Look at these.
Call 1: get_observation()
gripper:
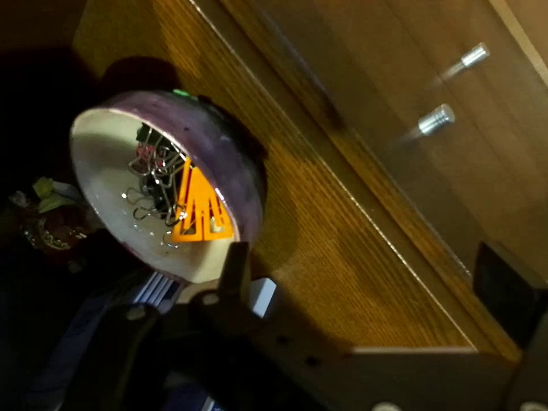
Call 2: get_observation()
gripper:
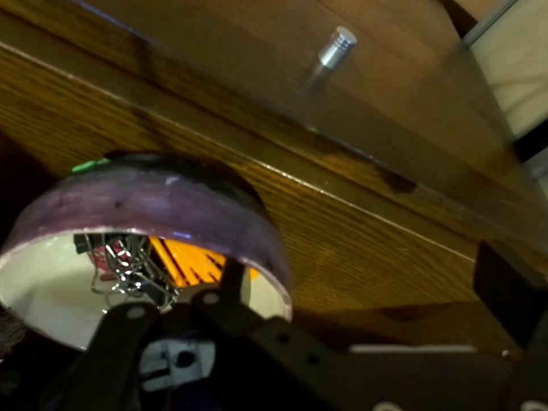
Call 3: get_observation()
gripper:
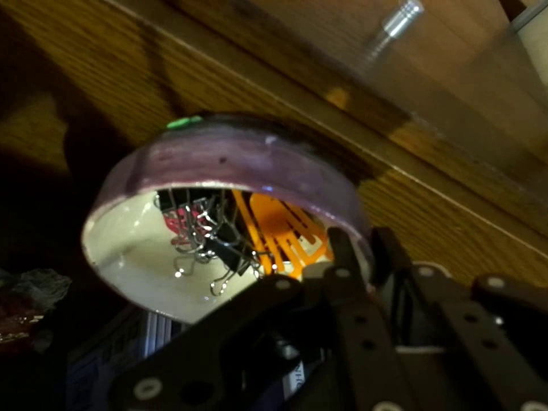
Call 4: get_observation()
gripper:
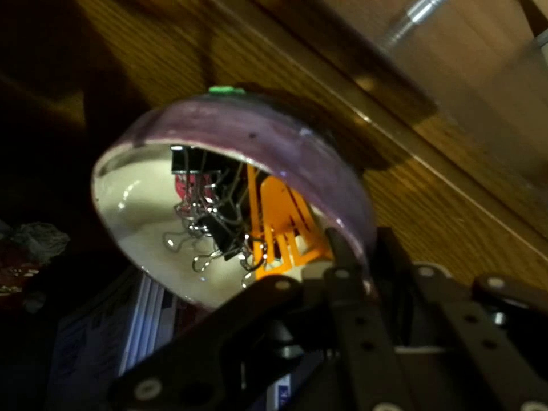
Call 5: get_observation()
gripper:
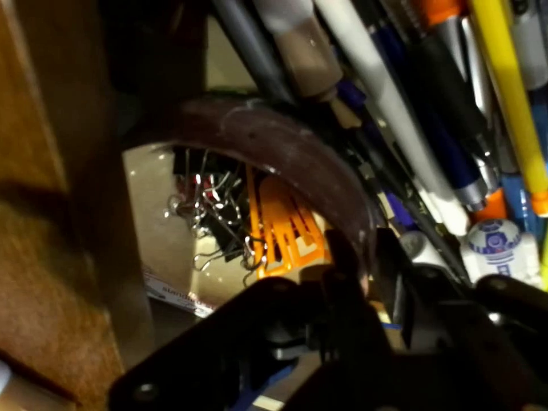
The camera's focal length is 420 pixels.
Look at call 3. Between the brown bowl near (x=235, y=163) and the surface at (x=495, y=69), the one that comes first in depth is the brown bowl near (x=235, y=163).
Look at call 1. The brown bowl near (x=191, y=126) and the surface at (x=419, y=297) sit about 0.144 m from each other.
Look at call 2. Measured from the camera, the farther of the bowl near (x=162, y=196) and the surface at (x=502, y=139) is the surface at (x=502, y=139).
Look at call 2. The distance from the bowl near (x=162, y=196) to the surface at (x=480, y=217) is 0.154 m.
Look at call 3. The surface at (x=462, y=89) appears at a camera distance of 0.213 m.
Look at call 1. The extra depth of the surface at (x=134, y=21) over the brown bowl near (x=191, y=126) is 0.029 m.
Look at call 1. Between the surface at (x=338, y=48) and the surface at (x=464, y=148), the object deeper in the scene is the surface at (x=464, y=148).
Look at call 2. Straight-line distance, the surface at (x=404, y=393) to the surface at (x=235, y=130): 0.115 m.
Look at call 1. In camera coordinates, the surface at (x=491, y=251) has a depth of 0.147 m.
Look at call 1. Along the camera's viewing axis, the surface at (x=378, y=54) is 0.238 m out.
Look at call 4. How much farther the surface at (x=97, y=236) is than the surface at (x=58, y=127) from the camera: 0.074 m.
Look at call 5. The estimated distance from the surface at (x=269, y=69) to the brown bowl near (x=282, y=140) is 0.029 m.
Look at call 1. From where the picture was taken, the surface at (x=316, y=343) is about 0.090 m away.
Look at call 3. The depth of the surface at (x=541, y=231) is 0.212 m.
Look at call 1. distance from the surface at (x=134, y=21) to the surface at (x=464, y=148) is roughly 0.203 m
